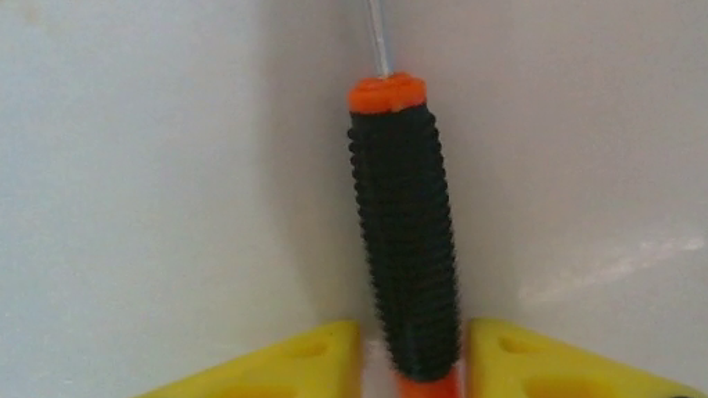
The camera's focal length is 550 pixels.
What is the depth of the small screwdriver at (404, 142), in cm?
7.9
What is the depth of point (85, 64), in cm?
7.6
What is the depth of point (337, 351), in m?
0.08
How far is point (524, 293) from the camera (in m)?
0.10
